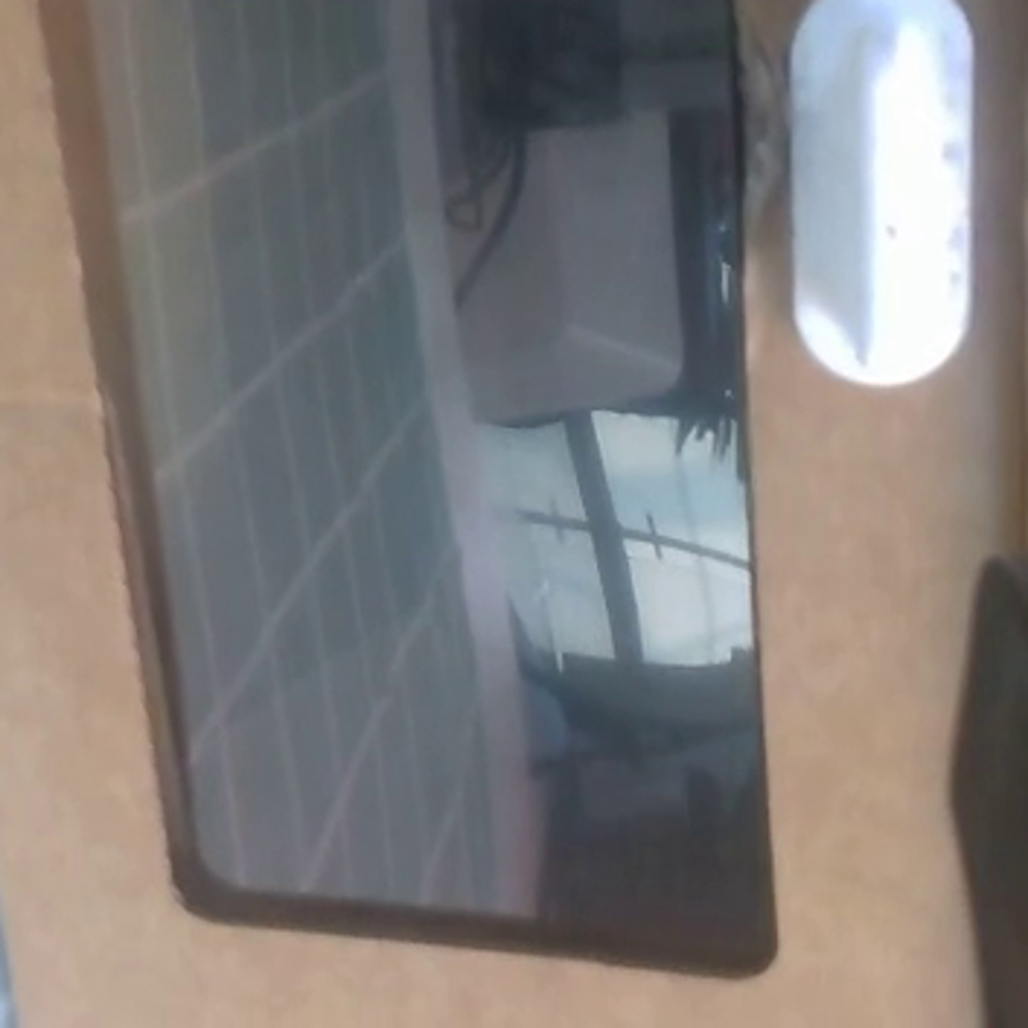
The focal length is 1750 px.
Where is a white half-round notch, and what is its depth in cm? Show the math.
Location: (880, 65)
Edge pixels: (793, 177), (971, 177)
Size in pixels = 971 - 793 = 178 px
Physical size ~ 1.6 cm
Depth = focal length * physical size / size in pixels = 1750 * 1.6 / 178 = 15.7 cm
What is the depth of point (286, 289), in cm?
20.5
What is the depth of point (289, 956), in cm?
22.0
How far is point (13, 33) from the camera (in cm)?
19.4
